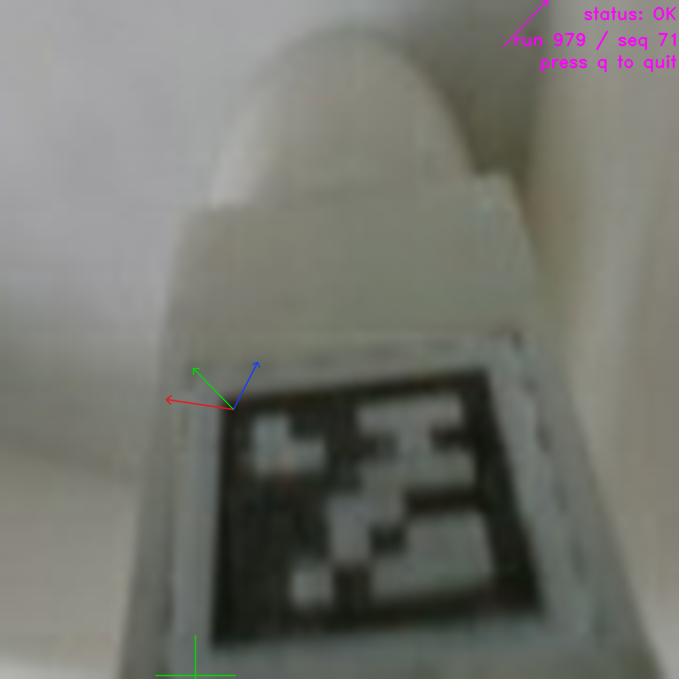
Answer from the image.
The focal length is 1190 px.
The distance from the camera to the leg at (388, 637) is 2.7 in.
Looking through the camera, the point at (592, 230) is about 4.4 in away.
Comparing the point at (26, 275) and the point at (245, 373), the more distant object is the point at (26, 275).
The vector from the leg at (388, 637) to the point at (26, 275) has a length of 3.1 in.
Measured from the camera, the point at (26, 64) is 5.2 in away.
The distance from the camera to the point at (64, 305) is 5.4 in.
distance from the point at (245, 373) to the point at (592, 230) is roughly 1.5 in
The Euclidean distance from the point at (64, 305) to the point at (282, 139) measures 1.2 in.
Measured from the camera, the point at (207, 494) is 3.1 in away.
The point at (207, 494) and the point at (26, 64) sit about 2.5 in from each other.
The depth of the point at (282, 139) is 4.9 in.
